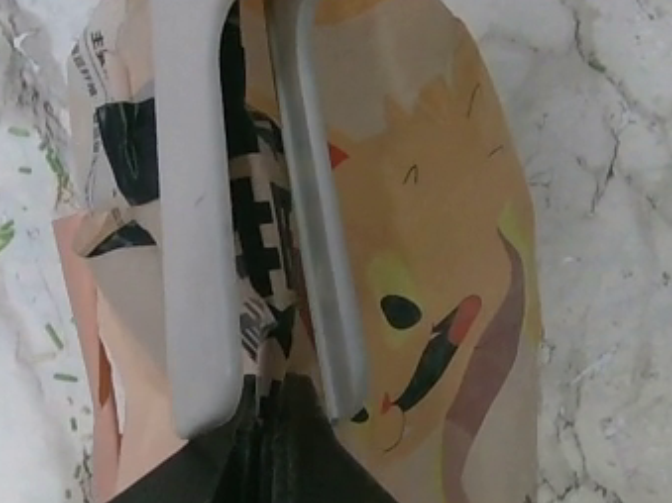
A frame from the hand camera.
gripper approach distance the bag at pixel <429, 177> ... 4.8 centimetres
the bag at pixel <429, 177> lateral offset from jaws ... 3.4 centimetres right
